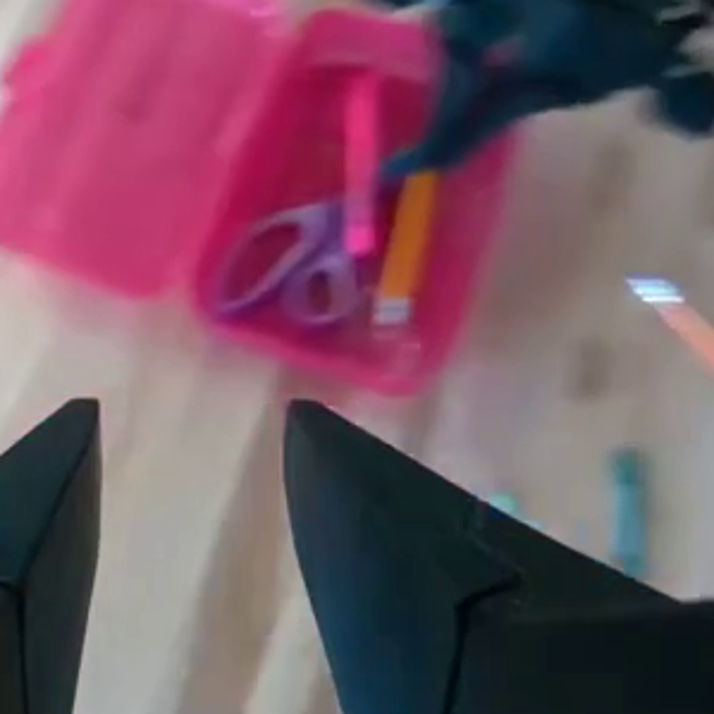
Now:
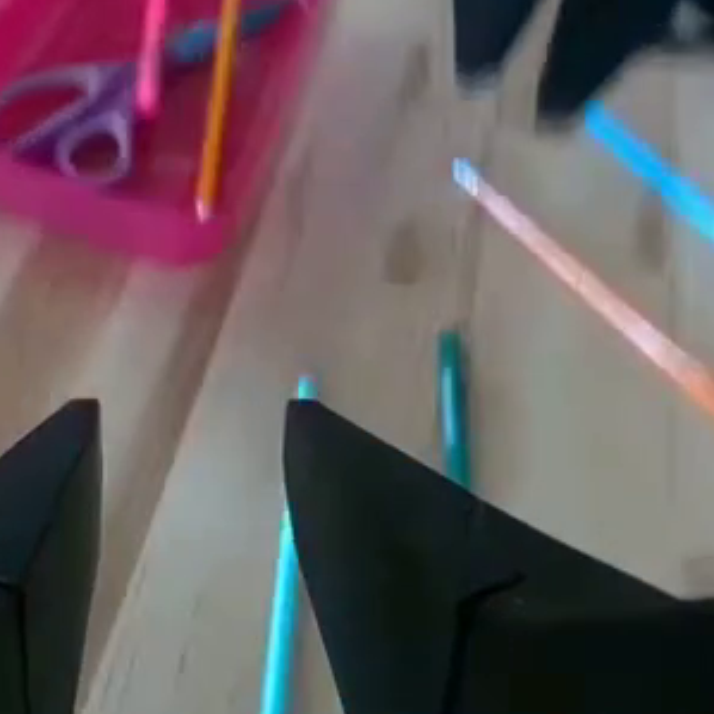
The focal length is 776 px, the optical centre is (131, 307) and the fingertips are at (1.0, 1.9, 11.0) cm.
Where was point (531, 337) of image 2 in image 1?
[707, 452]
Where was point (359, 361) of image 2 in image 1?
[545, 476]
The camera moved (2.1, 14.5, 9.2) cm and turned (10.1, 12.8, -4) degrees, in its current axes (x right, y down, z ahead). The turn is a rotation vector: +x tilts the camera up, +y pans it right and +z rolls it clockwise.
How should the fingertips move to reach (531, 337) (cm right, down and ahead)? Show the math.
Match in image 1: (707, 452)
Lens distortion: small
With the camera's turn undone = (707, 452) rotated by (-10.1, -12.8, 4) degrees = (479, 604)
Disparity in y = 604 - 337 = 267 px
Pixels from centre = 604 - 307 = 297 px
Depth = (focal length * move down - pixels from centre * move ahead) / disparity = (776 * 14.5 - 297 * 9.2) / 267 = (11252 - 2732.4) / 267 = 8519.6 / 267 = 31.9 cm
Right of the camera: about 16.6 cm
Down from the camera: about 1.3 cm
Offset = (right, down, depth) - fingertips = (16.6, 1.3, 31.9) - (1.0, 1.9, 11.0) = (15.6, -0.6, 20.9) cm
Between the fingers? no
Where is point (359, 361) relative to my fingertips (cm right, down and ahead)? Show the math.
Match in image 1: (545, 476)
Lens distortion: small
With the camera's turn undone = (545, 476) rotated by (-10.1, -12.8, 4) degrees = (342, 627)
Disparity in y = 627 - 361 = 266 px
Pixels from centre = 627 - 307 = 320 px
Depth = (focal length * move down - pixels from centre * move ahead) / disparity = (776 * 14.5 - 320 * 9.2) / 266 = (11252 - 2944) / 266 = 8308 / 266 = 31.2 cm
Right of the camera = (x - centre x) * depth / focal length = (359 - 131) * 31.2 / 776 = 9.2 cm
Down from the camera = (y - centre y) * depth / focal length = (361 - 307) * 31.2 / 776 = 2.2 cm
Offset = (right, down, depth) - fingertips = (9.2, 2.2, 31.2) - (1.0, 1.9, 11.0) = (8.2, 0.3, 20.2) cm
Between the fingers? no
